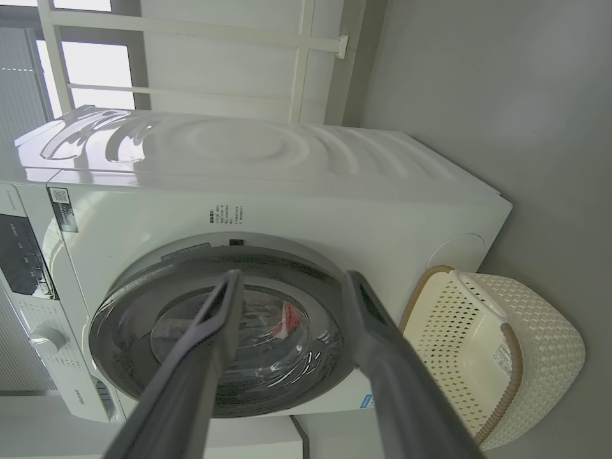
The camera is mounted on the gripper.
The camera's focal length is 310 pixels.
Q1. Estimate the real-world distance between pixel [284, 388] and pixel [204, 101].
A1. 1.229 m

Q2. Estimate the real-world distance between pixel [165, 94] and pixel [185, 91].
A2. 0.088 m

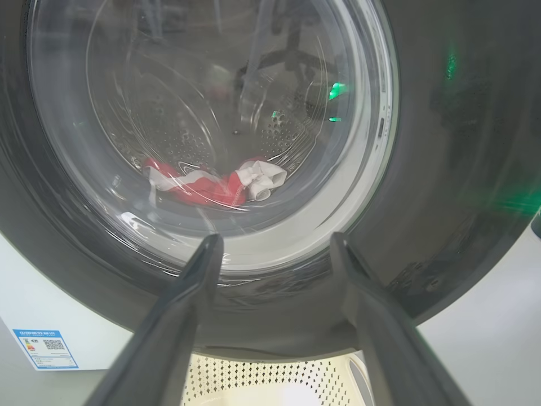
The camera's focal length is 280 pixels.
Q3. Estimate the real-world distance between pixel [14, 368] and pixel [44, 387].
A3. 0.079 m

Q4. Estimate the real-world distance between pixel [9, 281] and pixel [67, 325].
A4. 0.105 m

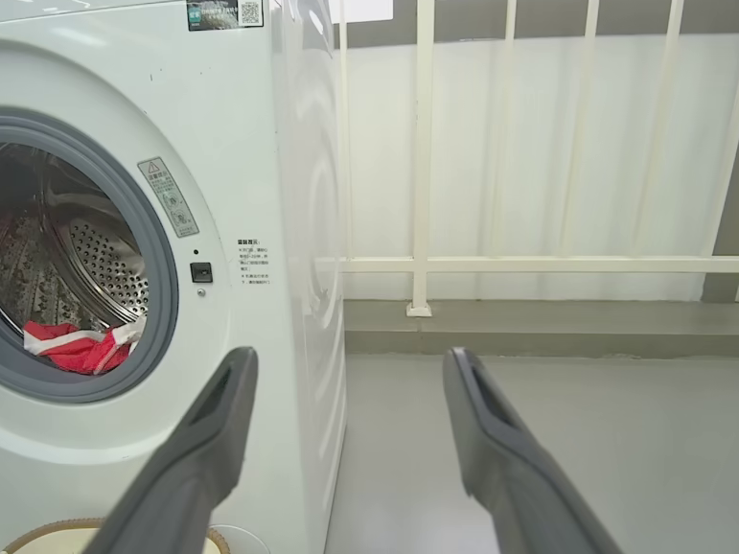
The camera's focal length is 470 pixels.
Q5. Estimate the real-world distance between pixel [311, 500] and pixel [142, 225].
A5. 0.395 m

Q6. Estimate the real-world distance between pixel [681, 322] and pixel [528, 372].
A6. 0.494 m

